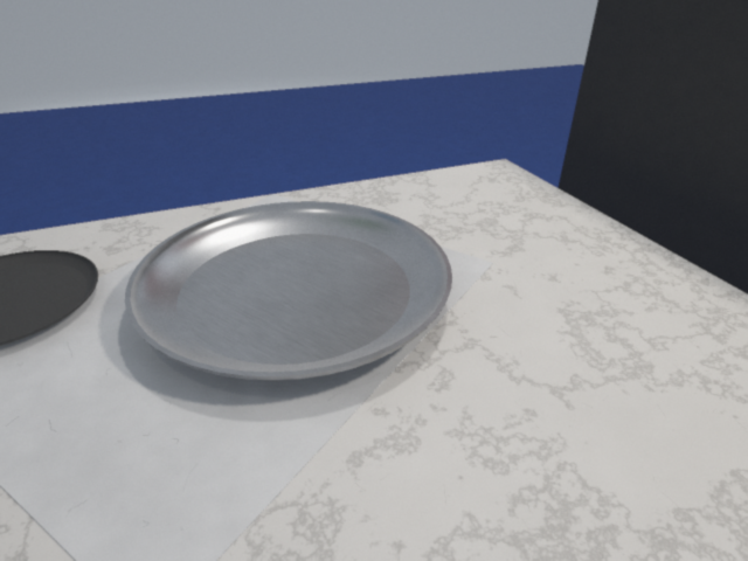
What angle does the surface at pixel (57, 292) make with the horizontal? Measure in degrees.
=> 0
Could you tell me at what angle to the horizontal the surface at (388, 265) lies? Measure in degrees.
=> 0
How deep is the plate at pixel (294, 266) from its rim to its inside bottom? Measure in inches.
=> 0.9
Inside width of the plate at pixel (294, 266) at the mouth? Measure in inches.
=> 10.6
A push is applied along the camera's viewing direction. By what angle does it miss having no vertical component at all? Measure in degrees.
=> 33
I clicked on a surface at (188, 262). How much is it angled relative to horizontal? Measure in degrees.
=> 24
